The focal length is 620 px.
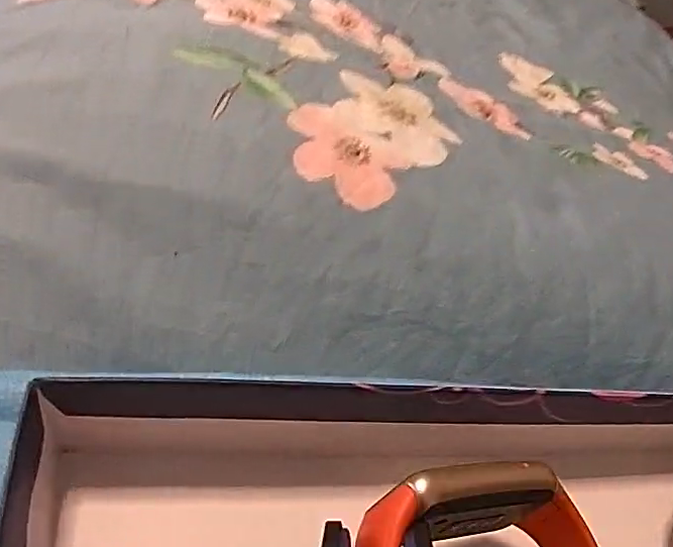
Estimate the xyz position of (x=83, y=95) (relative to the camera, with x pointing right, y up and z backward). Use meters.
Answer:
(-0.152, 0.112, -0.345)

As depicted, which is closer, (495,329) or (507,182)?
(495,329)

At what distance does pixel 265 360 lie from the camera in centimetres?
29.9

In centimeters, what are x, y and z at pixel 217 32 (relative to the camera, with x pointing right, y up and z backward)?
(-8.6, 17.7, -42.3)

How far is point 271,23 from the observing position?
475mm

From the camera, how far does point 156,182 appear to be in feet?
1.05

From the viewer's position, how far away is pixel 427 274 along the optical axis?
1.113 ft

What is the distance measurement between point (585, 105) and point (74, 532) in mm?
687

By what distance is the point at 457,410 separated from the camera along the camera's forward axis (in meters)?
0.16

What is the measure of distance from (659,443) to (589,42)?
830mm

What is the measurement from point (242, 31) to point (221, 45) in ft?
0.12

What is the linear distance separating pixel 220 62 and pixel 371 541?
357 millimetres

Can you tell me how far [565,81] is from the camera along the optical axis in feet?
2.32

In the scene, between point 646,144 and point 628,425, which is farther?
point 646,144

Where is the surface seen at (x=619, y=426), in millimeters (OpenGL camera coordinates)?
(86, -44, -172)

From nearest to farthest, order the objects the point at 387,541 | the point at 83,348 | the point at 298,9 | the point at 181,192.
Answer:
the point at 387,541, the point at 83,348, the point at 181,192, the point at 298,9

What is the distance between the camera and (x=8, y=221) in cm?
28.8

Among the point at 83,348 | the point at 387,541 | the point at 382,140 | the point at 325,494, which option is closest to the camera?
the point at 387,541

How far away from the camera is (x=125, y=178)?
31.8 cm

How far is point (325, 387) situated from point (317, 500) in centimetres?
3.3

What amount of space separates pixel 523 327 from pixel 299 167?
0.16 meters

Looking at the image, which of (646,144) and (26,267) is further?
(646,144)

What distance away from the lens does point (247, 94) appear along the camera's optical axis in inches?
14.92
